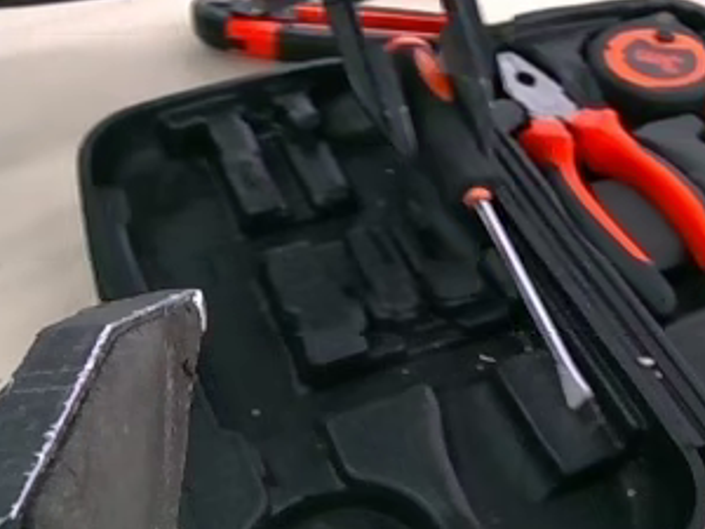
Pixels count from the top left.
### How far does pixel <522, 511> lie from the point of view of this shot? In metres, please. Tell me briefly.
Looks like 0.257m.

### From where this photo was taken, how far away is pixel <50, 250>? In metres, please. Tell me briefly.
Around 0.354m.

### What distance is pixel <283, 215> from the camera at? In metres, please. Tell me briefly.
Estimated at 0.344m.

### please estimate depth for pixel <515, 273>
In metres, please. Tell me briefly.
Around 0.303m.

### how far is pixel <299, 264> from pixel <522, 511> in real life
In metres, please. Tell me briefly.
About 0.112m.

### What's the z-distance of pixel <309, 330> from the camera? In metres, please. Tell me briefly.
0.296m.

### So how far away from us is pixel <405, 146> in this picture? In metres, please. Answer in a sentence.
Its depth is about 0.340m.

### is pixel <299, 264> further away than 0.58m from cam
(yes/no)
no

